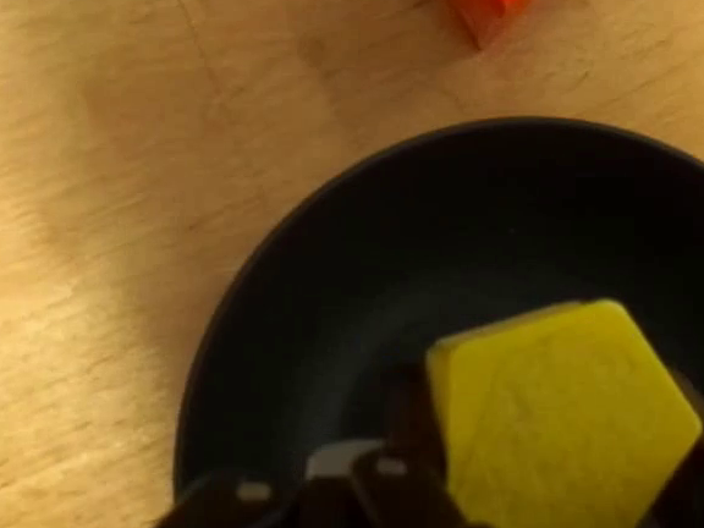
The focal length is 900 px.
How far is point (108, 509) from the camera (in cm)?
26.7
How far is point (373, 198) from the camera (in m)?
0.218
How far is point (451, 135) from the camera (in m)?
0.206
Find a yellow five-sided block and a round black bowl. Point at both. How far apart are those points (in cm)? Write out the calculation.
Yellow five-sided block: pixel (570, 429), depth ≈ 14.3 cm
Round black bowl: pixel (513, 196), depth ≈ 23.5 cm
Difference in the image plane ≈ 5.3 cm
Depth difference = 23.5 − 14.3 = 9.2 cm
Total distance = √(difference in the image plane² + depth difference²) = √(5.3² + 9.2²) = 10.6 cm
